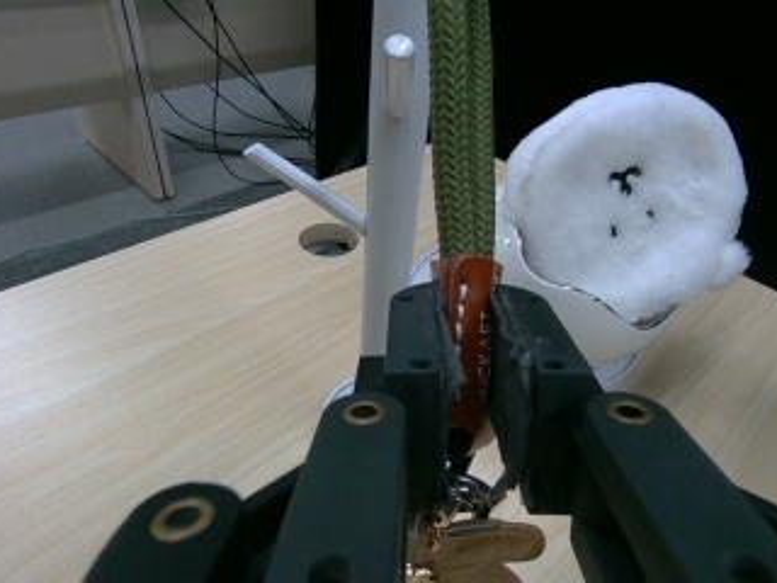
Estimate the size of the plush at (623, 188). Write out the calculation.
Real size ≈ 12.3 cm
Endpoints: (583, 100), (676, 303)
Size in pixels = √((676 - 583)² + (303 - 100)²) = 223 px
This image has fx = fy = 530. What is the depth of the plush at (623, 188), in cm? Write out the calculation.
Distance from the camera = focal length · real size / size in pixels = 530 · 12.3 / 223 = 29.2 cm
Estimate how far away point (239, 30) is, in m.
1.431
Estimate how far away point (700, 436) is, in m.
0.316
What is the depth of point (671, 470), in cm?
5.9
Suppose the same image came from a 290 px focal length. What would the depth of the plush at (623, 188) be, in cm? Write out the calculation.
Distance from the camera = focal length · real size / size in pixels = 290 · 12.3 / 223 = 16.0 cm
